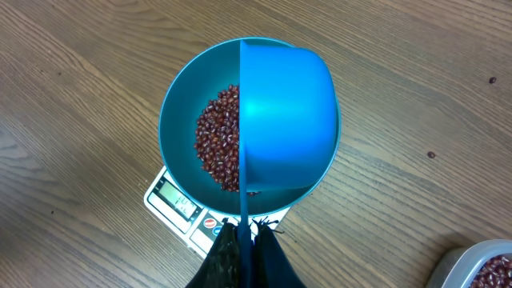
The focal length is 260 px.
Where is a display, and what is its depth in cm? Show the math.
Pixel: (177, 199)
Opposite edges: (162, 186), (192, 213)
Apparent span = √((192 - 162)² + (213 - 186)²) = 40 px
True span ≈ 5.2 cm
Depth = focal length · true span / apparent span = 260 · 5.2 / 40 = 33.8 cm
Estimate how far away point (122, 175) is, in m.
0.353
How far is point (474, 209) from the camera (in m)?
0.285
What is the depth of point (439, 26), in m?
0.330
